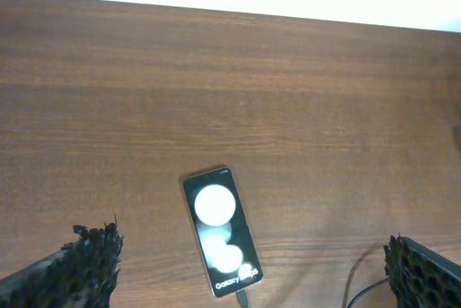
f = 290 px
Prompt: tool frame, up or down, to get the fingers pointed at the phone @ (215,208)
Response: down

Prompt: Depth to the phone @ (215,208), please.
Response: roughly 16.0 inches

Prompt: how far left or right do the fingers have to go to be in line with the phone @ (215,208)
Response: left 2.4 inches

